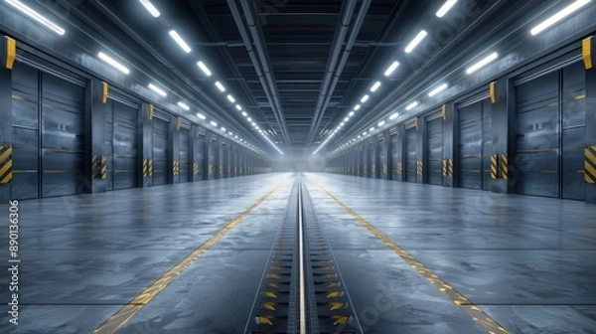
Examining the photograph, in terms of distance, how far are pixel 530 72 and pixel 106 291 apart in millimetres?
15282

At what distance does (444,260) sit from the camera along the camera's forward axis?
167 inches

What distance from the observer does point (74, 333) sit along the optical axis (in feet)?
7.84

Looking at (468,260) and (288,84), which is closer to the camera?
(468,260)

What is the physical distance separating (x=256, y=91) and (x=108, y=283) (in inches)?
882

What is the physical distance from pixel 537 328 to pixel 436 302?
702 mm

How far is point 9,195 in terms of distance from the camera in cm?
1078

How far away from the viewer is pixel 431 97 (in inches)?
853

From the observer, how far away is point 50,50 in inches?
456

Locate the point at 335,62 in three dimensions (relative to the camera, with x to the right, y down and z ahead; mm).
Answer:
(1592, -4478, 15266)

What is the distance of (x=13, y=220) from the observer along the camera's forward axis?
7.28 metres

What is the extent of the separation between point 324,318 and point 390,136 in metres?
31.7

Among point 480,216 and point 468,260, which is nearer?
point 468,260

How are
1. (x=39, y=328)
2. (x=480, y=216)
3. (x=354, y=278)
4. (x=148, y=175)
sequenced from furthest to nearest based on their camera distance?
(x=148, y=175) → (x=480, y=216) → (x=354, y=278) → (x=39, y=328)

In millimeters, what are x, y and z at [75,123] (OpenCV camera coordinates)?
(-9152, -1781, 14727)

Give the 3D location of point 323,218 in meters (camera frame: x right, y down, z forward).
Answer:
(0.57, 1.16, 8.10)

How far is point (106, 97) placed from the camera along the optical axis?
51.6ft

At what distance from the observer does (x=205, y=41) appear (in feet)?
47.9

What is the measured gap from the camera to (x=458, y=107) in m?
19.7

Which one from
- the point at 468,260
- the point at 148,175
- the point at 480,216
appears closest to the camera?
the point at 468,260

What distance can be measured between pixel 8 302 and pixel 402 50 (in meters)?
14.8

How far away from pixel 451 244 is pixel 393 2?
9.80m

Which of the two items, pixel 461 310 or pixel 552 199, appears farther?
pixel 552 199
